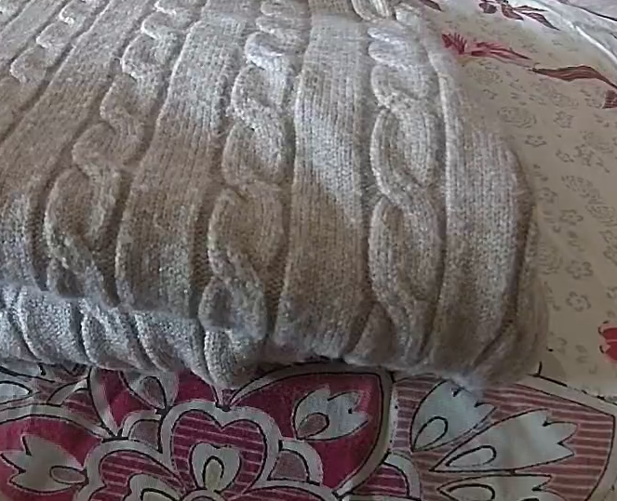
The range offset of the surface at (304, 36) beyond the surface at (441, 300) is 3.9 centimeters.
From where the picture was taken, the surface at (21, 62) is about 10.4 centimeters away.
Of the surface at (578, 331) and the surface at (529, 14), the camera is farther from the surface at (529, 14).
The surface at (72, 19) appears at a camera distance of 12.0 centimeters.
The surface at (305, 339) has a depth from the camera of 8.1 centimeters.
